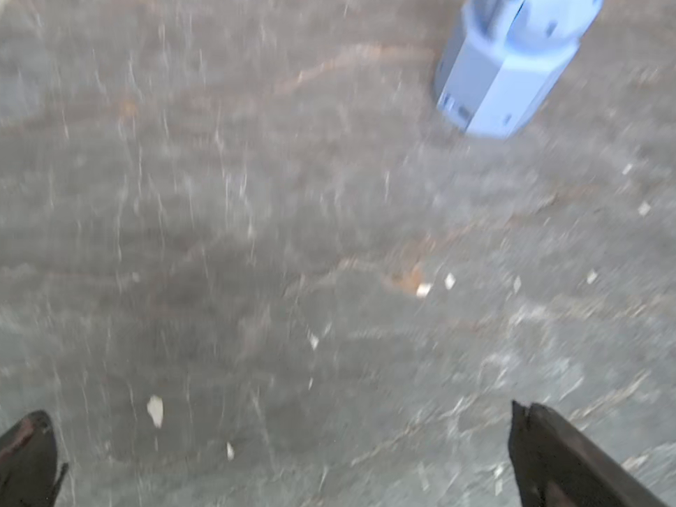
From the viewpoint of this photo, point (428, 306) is 234 mm away.
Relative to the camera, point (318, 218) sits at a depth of 244 mm.
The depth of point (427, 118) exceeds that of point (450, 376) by 57 mm.
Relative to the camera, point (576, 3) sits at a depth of 210 mm.
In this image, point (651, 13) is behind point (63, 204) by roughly 124 mm.
